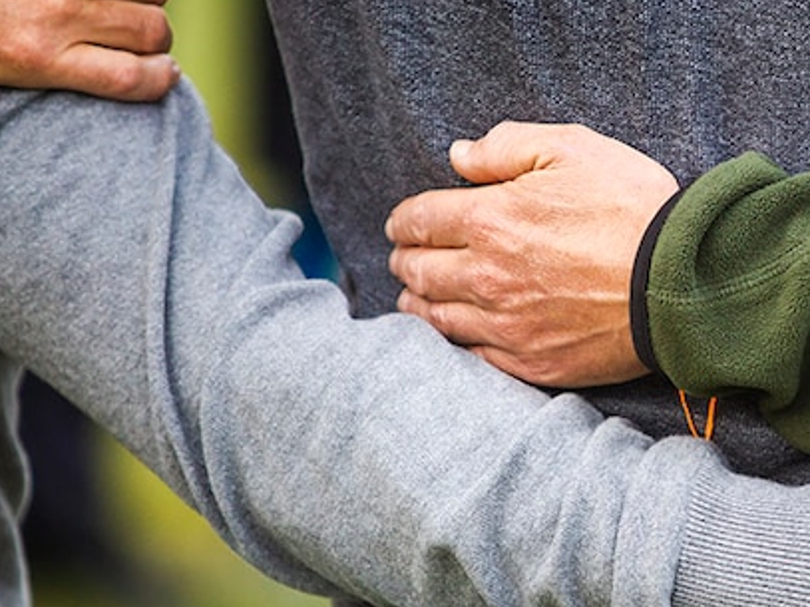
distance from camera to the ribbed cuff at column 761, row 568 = 1.2 m
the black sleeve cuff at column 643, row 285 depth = 1.2 m
